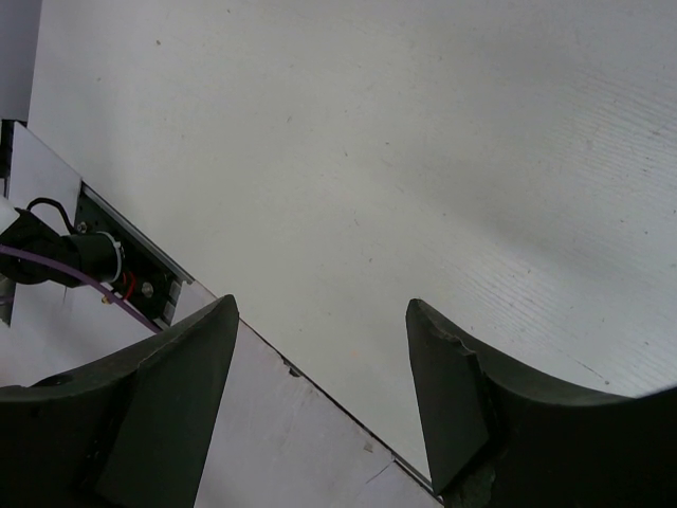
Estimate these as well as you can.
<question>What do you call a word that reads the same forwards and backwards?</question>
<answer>A palindrome</answer>
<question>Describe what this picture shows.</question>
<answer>Two dark gripper fingers reach in over a bare, speckled whitish surface, with white panels, a black mechanical part and a purple cable at the left.</answer>
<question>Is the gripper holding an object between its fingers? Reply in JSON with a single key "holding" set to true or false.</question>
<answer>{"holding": false}</answer>
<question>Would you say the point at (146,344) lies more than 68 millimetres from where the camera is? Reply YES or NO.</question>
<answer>YES.</answer>
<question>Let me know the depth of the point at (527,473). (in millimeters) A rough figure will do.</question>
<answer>Roughly 63 millimetres.</answer>
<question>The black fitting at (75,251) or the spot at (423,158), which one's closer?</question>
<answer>the spot at (423,158)</answer>
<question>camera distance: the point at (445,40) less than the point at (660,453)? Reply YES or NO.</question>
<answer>NO.</answer>
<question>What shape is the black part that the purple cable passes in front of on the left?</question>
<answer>Roughly cylindrical</answer>
